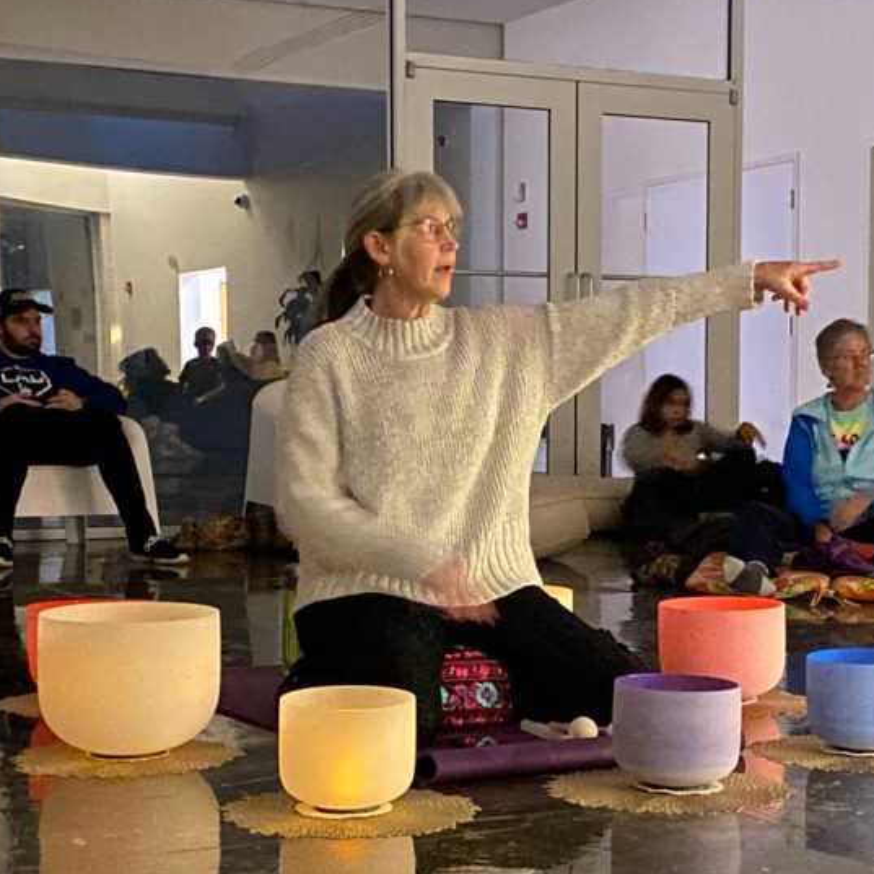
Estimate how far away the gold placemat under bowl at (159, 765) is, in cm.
274.2
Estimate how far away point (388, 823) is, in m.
2.371
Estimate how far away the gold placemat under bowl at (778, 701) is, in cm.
323.0
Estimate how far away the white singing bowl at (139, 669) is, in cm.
267.0
